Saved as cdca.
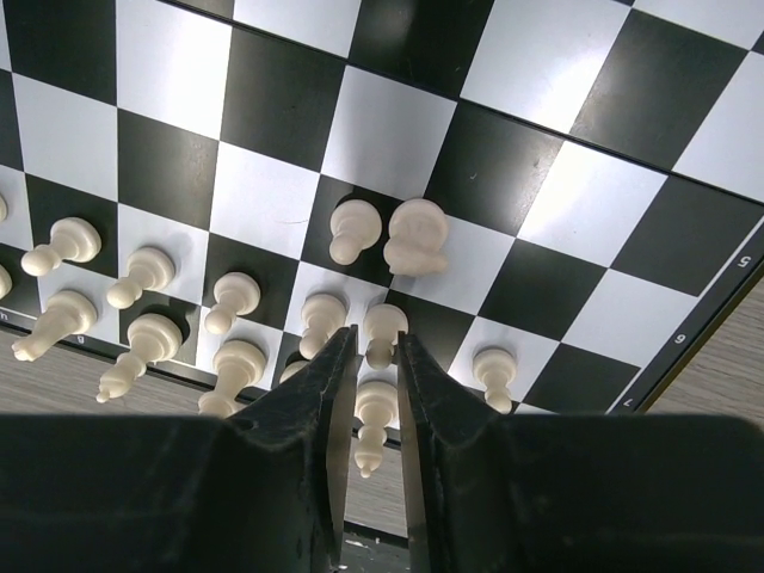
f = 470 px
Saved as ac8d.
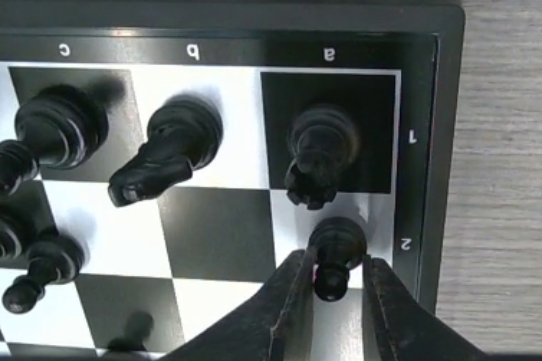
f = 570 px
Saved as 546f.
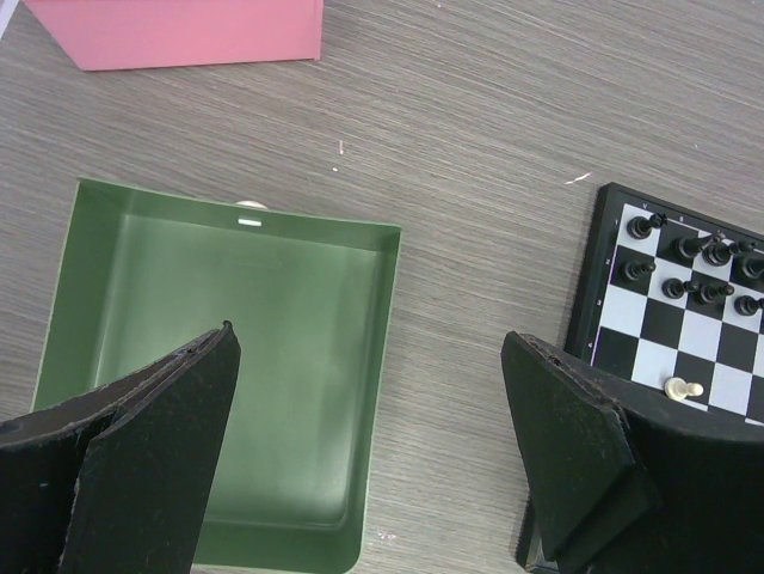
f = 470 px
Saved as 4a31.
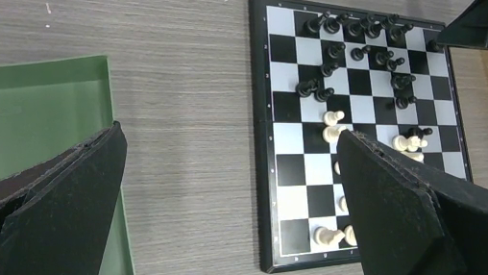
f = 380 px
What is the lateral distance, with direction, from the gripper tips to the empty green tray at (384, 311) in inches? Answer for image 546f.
Best guess: 0.2 inches to the right.

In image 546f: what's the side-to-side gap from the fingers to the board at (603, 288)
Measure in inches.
Just about 6.5 inches to the right.

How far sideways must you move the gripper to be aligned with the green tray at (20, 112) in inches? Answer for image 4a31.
Maybe 7.3 inches to the left.

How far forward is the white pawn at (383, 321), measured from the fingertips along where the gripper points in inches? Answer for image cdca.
0.4 inches more.

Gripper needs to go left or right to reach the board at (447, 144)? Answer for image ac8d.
Looks like right.

